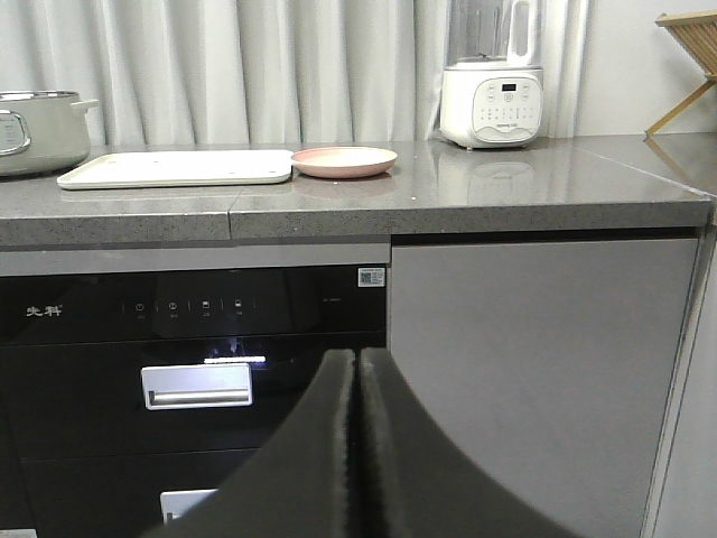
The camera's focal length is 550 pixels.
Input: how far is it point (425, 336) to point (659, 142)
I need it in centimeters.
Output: Around 79.5 centimeters.
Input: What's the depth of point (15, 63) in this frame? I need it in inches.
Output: It's roughly 50.9 inches from the lens.
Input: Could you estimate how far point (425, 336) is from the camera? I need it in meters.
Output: Maybe 0.864 meters.
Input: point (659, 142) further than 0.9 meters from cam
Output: Yes
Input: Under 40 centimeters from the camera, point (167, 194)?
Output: No
